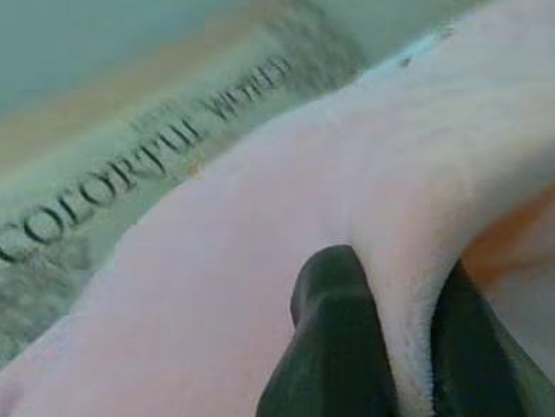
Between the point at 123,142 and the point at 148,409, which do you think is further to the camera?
the point at 123,142

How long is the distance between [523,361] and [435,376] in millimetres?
10

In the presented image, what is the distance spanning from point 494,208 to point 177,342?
67 mm

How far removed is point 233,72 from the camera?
110.4 cm

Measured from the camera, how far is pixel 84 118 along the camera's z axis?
96.3cm

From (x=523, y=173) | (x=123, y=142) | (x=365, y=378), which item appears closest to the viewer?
(x=365, y=378)

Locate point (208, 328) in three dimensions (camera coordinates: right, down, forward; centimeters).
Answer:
(-1.3, 2.4, 11.2)

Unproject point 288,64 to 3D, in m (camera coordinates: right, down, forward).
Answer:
(0.026, -0.290, 1.179)

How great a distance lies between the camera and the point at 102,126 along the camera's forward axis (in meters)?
0.951

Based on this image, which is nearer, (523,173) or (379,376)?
(379,376)

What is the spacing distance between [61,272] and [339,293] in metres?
0.806

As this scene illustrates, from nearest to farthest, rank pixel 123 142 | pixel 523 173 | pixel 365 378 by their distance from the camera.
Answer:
pixel 365 378
pixel 523 173
pixel 123 142

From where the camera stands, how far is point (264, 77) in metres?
1.132

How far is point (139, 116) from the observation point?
3.216ft

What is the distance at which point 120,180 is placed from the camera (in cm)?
91.1

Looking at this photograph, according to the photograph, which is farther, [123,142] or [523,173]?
[123,142]

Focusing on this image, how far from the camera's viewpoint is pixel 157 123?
3.227 ft

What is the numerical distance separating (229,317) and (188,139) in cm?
89.9

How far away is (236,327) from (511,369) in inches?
2.30

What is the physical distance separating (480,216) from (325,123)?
91 millimetres

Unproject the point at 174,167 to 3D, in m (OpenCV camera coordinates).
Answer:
(-0.164, -0.064, 0.953)

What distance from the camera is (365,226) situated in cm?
8.0

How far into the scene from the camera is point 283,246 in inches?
4.75
